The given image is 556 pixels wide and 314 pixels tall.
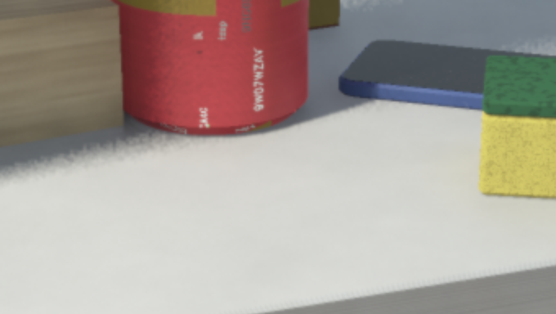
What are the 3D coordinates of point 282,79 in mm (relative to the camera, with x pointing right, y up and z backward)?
(2, 34, -652)

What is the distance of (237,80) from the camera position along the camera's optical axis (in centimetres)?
64.0

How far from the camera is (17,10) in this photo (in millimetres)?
637

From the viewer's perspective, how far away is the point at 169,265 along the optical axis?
1.743 feet

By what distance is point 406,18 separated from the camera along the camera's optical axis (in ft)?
2.713

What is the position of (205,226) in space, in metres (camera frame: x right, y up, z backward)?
(-0.027, -0.026, -0.563)

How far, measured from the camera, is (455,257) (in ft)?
1.755

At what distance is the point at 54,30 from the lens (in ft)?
2.083

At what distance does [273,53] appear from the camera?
64.5 centimetres

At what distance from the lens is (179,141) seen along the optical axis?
0.647 m

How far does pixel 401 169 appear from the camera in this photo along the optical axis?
0.616 meters
